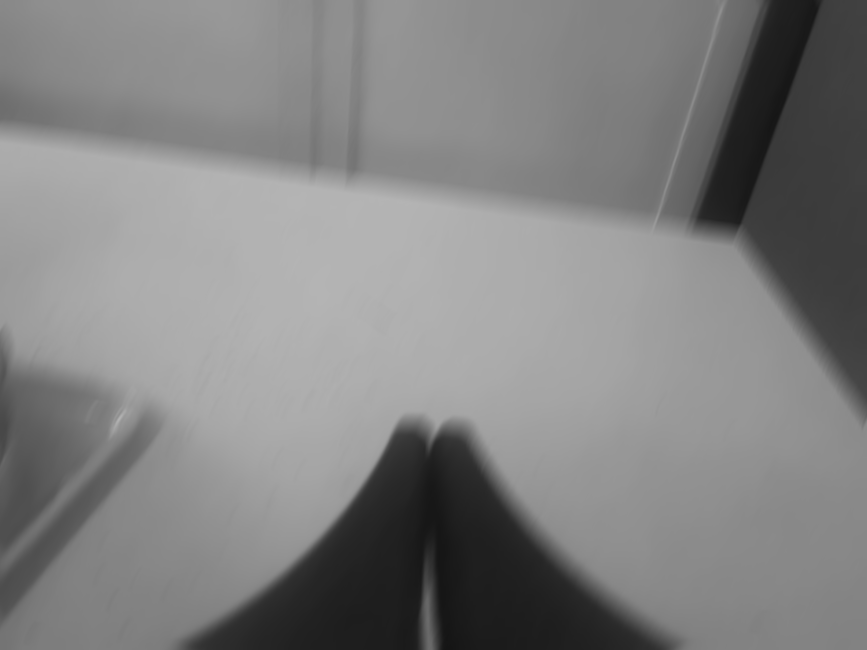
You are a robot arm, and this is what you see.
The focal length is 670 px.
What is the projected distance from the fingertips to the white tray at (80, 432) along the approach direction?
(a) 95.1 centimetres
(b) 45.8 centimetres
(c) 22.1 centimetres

c

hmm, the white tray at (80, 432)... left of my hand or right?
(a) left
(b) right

a

